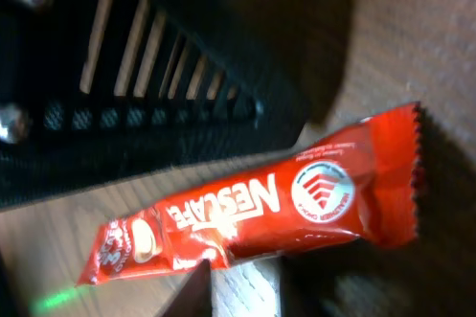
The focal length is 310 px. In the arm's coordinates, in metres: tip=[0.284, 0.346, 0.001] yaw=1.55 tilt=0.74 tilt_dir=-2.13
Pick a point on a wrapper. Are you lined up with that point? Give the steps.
Wrapper: at (328, 197)
Spot straight below the gripper: (260, 273)
Gap right in the image ≈ 0.028 m
Gap up in the image ≈ 0.030 m
Image right, in the arm's axes = (cos(yaw), sin(yaw)) = (cos(1.55), sin(1.55)) = (0.021, 1.000)
Image up, in the arm's axes = (-sin(yaw), cos(yaw)) = (-1.000, 0.021)
Move = gap right × image right + gap up × image up = 0.028 × (0.021, 1.000) + 0.030 × (-1.000, 0.021) = (-0.029, 0.029) m
Goal = tip + move = (0.284, 0.346) + (-0.029, 0.029) = (0.255, 0.375) m
Length of the move = √((-0.029)² + 0.029²) = 0.041 m
Lined up (within 0.02 m)? 0.041 ≥ 0.02, so no
